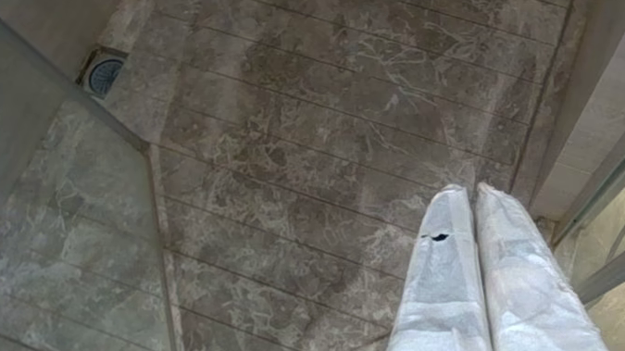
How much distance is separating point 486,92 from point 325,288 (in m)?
0.425

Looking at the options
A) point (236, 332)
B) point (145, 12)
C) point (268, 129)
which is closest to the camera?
point (236, 332)

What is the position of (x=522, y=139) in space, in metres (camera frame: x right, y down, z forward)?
(0.345, -0.061, 0.968)

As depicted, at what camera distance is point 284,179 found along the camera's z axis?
1001 mm

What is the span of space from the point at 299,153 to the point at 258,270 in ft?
0.666

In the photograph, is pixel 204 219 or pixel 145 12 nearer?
pixel 204 219

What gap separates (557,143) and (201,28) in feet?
2.138

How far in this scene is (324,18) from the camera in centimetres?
109.9

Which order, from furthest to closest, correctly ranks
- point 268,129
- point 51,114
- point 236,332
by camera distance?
point 268,129, point 236,332, point 51,114

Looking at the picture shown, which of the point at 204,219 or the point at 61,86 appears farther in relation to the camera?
the point at 204,219

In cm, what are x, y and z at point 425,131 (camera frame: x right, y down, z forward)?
(18.7, -7.3, 99.7)

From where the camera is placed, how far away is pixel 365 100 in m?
1.032

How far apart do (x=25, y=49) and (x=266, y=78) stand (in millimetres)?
421

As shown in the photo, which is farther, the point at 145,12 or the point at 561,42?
the point at 145,12

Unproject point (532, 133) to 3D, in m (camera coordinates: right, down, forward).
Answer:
(0.363, -0.071, 0.968)

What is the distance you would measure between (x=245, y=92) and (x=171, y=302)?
366 mm

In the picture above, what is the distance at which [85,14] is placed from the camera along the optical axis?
1.115m

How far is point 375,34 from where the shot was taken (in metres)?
1.074

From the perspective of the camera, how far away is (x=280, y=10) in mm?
1117

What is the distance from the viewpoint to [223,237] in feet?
3.222

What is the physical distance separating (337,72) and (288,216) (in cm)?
26.5

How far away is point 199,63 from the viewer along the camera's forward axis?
1100 mm

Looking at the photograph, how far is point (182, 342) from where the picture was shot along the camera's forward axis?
36.78 inches
